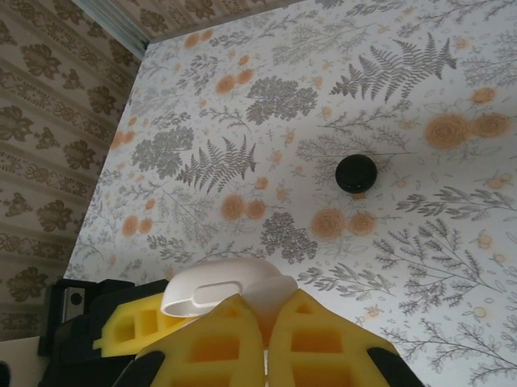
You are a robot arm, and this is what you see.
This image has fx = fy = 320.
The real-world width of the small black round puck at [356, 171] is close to 4.8 cm.
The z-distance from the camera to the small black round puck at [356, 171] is 37.5 cm.
